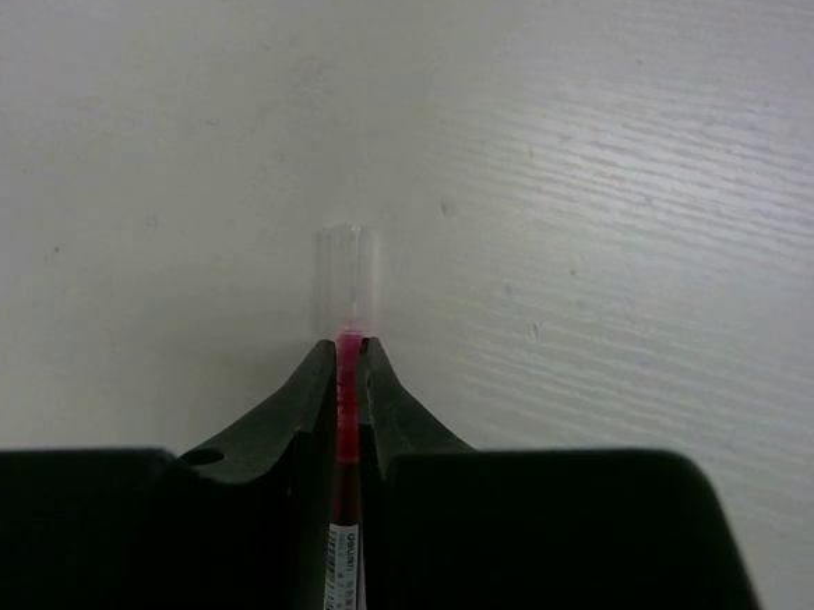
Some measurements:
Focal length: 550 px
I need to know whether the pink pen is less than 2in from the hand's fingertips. Yes
